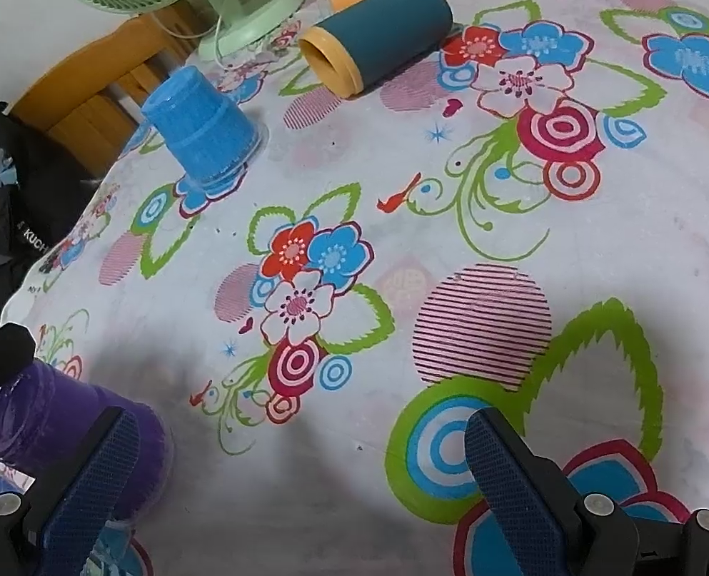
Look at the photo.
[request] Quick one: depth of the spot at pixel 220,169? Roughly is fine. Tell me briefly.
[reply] 307 millimeters or so.
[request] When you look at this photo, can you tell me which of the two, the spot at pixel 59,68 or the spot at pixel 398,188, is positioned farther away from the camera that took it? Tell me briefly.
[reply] The spot at pixel 59,68 is more distant.
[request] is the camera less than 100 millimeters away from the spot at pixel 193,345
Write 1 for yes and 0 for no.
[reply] 0
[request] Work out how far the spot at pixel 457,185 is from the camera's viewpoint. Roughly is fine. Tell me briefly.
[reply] About 218 millimeters.
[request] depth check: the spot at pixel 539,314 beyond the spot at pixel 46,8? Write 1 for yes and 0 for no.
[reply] 0
